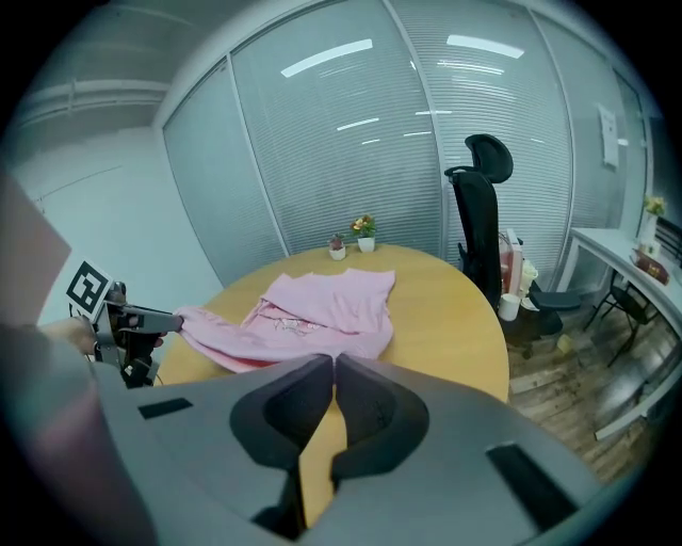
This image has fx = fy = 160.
> Between the black office chair at pixel (481, 212) and point (405, 148), which is at greater depth? Answer in a sentence.
Between the black office chair at pixel (481, 212) and point (405, 148), the object deeper in the scene is point (405, 148).
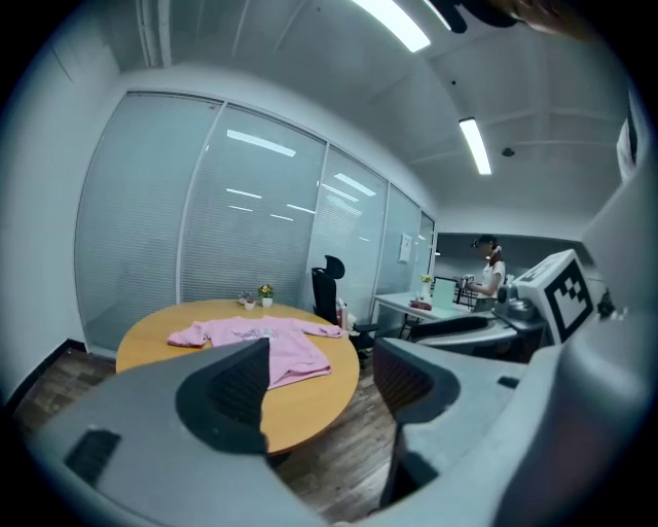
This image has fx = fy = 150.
> Between point (309, 223) and point (276, 185), which is at greater depth? Answer in a sentence.
Between point (309, 223) and point (276, 185), the object deeper in the scene is point (309, 223).
